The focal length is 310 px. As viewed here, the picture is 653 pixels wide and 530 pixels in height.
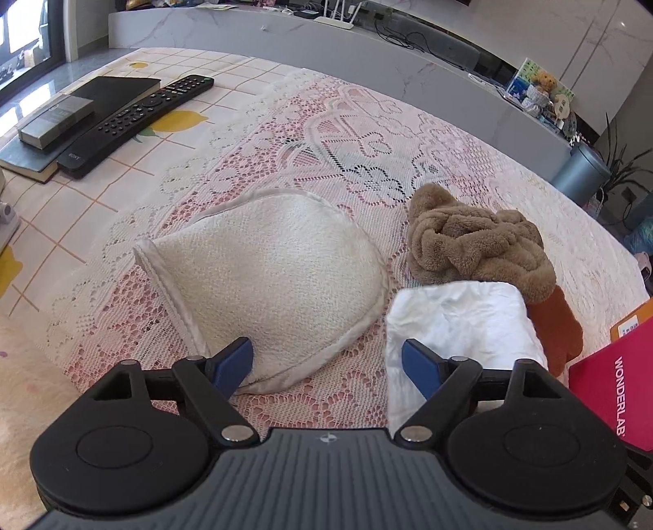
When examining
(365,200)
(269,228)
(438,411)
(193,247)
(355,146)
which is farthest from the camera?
(355,146)

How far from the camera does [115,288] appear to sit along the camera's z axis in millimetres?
155

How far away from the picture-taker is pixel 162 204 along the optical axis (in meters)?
0.198

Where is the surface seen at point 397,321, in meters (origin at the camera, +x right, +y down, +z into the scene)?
(0.038, 0.026, 0.157)

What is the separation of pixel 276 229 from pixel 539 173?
180.5cm

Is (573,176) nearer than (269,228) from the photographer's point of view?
No

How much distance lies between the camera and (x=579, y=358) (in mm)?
219

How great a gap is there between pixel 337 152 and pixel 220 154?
113 millimetres

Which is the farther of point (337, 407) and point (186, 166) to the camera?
point (186, 166)

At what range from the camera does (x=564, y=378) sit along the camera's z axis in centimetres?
20.1

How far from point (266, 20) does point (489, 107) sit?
4.090ft

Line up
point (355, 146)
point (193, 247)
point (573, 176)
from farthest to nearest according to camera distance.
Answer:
point (573, 176) → point (355, 146) → point (193, 247)

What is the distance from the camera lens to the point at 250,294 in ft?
0.584

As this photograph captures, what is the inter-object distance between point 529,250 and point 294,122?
25.9 cm

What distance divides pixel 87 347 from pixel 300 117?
298 millimetres

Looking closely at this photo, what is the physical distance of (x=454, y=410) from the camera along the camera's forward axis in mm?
66

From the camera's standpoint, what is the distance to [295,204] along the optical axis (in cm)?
22.6

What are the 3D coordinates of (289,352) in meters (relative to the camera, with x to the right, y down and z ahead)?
(-0.021, 0.044, 0.164)

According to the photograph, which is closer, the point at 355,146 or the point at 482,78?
the point at 355,146

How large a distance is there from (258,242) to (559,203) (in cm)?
49.6

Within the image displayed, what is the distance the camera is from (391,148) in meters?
0.309

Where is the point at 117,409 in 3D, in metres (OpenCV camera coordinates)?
(-0.051, 0.034, 0.056)

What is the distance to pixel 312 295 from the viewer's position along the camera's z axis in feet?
0.611
